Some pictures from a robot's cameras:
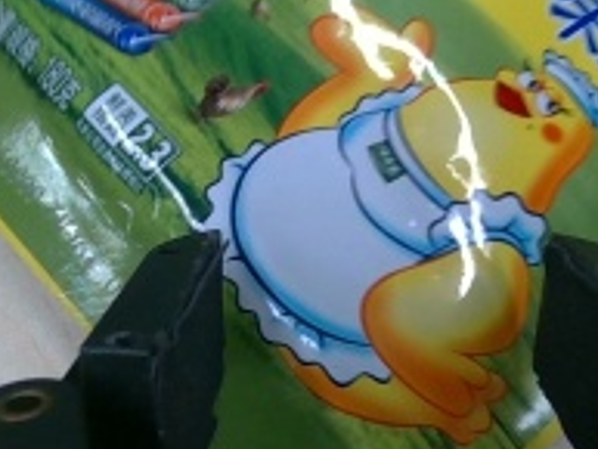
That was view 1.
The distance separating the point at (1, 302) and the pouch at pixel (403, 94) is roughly 8.4 centimeters.
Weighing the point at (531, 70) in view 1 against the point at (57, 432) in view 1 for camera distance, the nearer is the point at (57, 432) in view 1.
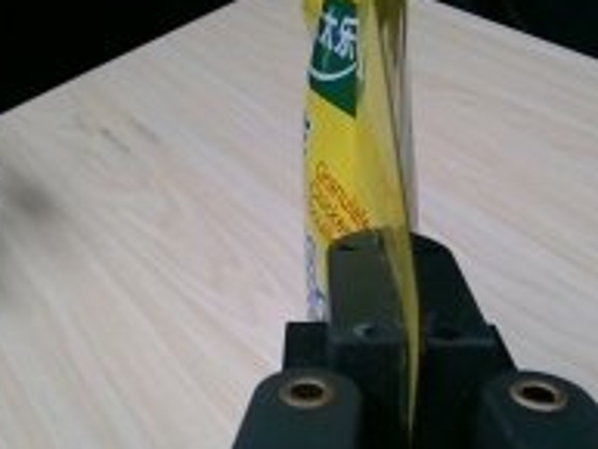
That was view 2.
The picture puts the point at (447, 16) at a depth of 64.1 centimeters.
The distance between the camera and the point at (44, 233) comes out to 50.9 centimeters.
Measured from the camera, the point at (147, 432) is 36.7 centimeters away.
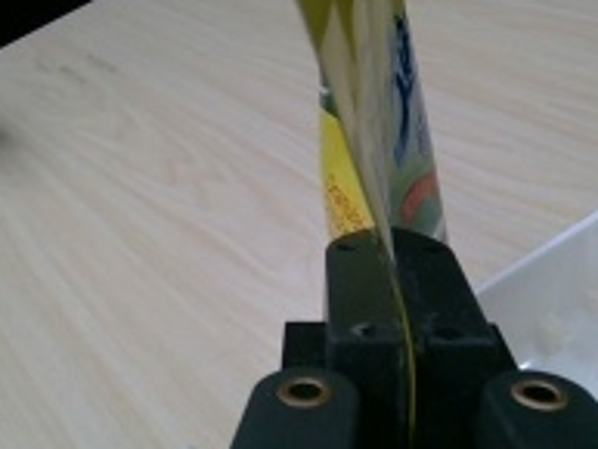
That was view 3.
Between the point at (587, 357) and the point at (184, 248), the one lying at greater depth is the point at (184, 248).
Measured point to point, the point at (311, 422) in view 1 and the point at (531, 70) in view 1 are 7.5 centimeters apart.
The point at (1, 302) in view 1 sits 12.7 centimeters from the camera.
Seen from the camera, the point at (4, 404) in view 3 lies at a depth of 32.7 centimeters.
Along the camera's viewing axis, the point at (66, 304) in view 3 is 36.7 centimeters out.
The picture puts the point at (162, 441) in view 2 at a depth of 36.1 centimeters.
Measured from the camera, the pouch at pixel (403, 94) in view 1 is 11.9 centimeters away.
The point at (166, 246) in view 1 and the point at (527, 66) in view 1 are 7.7 centimeters apart.
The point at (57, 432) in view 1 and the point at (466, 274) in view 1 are 7.2 centimeters apart.
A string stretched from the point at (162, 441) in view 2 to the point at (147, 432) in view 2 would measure 1.2 centimeters.
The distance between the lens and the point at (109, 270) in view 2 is 46.6 centimeters.
